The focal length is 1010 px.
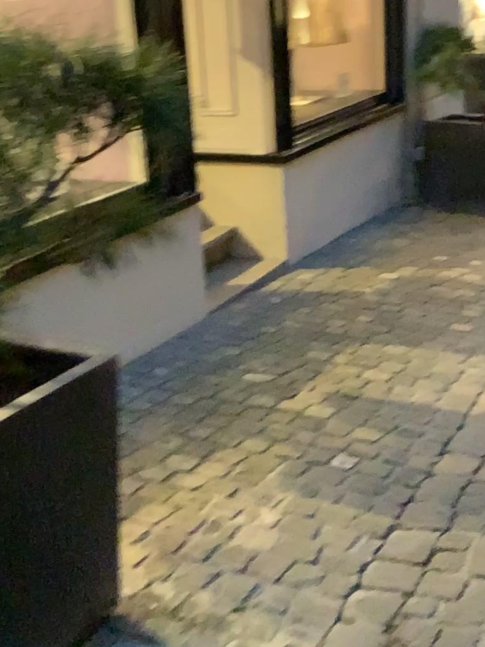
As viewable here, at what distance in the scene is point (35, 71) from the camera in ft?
6.71

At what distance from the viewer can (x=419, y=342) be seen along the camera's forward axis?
4.05 meters

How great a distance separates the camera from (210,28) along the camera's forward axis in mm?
4907

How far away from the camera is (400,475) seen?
2.95m

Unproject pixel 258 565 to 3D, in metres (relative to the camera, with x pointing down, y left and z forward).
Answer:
(0.59, -0.04, 2.52)

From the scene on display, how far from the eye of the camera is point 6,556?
191 cm

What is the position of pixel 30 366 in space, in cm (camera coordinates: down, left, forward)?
(8, 41, 202)

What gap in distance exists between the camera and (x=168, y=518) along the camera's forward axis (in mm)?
2732

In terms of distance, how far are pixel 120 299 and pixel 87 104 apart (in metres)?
1.79

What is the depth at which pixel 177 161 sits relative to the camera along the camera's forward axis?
82.2 inches

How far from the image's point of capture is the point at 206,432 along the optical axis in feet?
10.7

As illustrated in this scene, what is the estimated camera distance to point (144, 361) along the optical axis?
3783 millimetres

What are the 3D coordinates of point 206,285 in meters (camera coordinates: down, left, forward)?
(-0.18, 0.17, 4.67)
